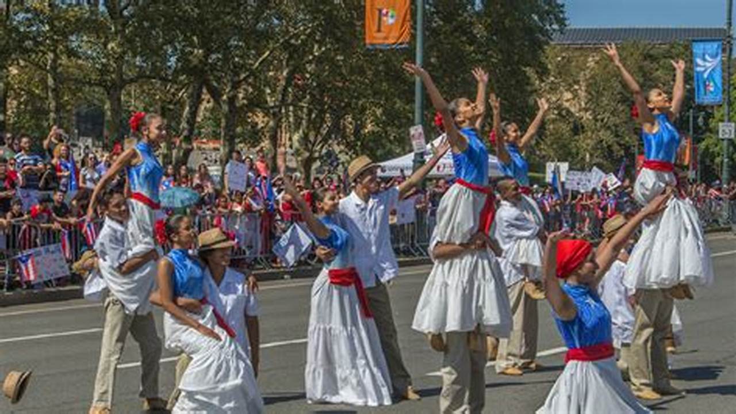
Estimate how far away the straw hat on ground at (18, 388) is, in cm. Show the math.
Opposite edges: (15, 370), (15, 403)
True size ≈ 19.7 cm
Size in the image = 403 - 370 = 33 px
Focal length ≈ 1260 px
Depth = focal length * true size / size in the image = 1260 * 19.7 / 33 = 752.2 cm
